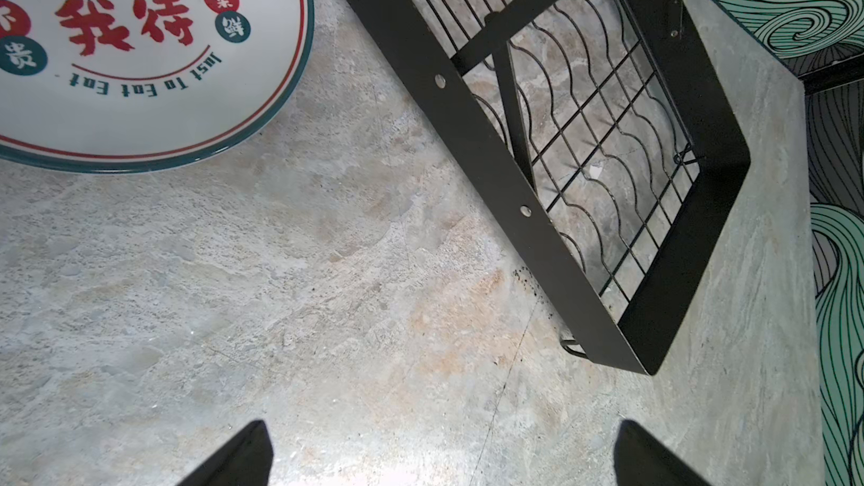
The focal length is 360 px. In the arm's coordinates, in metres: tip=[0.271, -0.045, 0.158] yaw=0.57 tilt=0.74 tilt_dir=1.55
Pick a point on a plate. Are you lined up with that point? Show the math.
Plate: at (128, 21)
Spot straight below the gripper: (331, 347)
Gap right in the image ≈ -0.113 m
Gap up in the image ≈ 0.167 m
Image right, in the arm's axes = (cos(yaw), sin(yaw)) = (cos(0.57), sin(0.57)) = (0.842, 0.540)
Image up, in the arm's axes = (-sin(yaw), cos(yaw)) = (-0.540, 0.842)
Move = gap right * image right + gap up * image up = -0.113 * (0.842, 0.540) + 0.167 * (-0.540, 0.842) = (-0.185, 0.080) m
Target = tip + move = (0.271, -0.045) + (-0.185, 0.080) = (0.086, 0.035) m
Distance to move = sqrt((-0.185)^2 + 0.080^2) = 0.202 m
Lined up (within 0.02 m)? 0.202 >= 0.02, so no
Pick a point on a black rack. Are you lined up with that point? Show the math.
Black rack: at (543, 57)
Spot straight below the gripper: (331, 347)
Gap right in the image ≈ 0.183 m
Gap up in the image ≈ 0.231 m
Image right, in the arm's axes = (cos(yaw), sin(yaw)) = (cos(0.57), sin(0.57)) = (0.842, 0.540)
Image up, in the arm's axes = (-sin(yaw), cos(yaw)) = (-0.540, 0.842)
Move = gap right * image right + gap up * image up = 0.183 * (0.842, 0.540) + 0.231 * (-0.540, 0.842) = (0.029, 0.293) m
Target = tip + move = (0.271, -0.045) + (0.029, 0.293) = (0.300, 0.248) m
Distance to move = sqrt(0.029^2 + 0.293^2) = 0.294 m
Lined up (within 0.02 m)? 0.294 >= 0.02, so no
